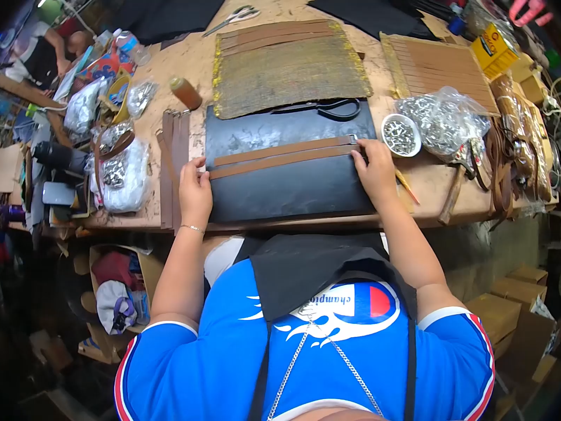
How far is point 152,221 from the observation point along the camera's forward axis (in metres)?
0.499

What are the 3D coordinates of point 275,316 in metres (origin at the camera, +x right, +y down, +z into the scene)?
(-0.005, 0.116, 0.215)

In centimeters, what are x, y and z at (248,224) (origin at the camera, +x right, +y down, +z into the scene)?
(-7.2, 3.1, 48.4)

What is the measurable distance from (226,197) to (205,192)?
0.220ft

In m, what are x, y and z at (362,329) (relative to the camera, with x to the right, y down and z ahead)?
(0.088, 0.129, 0.197)

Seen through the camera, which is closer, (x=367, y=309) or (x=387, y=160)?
(x=367, y=309)

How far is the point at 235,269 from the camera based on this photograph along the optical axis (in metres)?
0.300

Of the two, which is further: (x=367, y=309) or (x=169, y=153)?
(x=169, y=153)

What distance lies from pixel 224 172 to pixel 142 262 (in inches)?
17.70

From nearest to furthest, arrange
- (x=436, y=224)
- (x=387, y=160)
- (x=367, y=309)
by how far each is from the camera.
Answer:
(x=367, y=309), (x=387, y=160), (x=436, y=224)

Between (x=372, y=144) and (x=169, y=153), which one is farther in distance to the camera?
(x=169, y=153)

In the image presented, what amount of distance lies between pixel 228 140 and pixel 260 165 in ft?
0.334

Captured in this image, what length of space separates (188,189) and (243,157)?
14.4cm

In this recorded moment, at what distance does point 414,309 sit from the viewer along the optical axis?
0.208 m

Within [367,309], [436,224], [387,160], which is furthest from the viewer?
[436,224]

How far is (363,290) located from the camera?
236 mm

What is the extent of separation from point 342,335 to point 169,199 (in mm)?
489

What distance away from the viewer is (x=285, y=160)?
45.8 centimetres

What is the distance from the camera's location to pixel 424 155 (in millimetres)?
463

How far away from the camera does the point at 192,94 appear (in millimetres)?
458

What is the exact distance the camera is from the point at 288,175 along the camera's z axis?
456 mm

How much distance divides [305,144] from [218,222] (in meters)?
0.263

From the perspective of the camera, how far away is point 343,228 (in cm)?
47.6
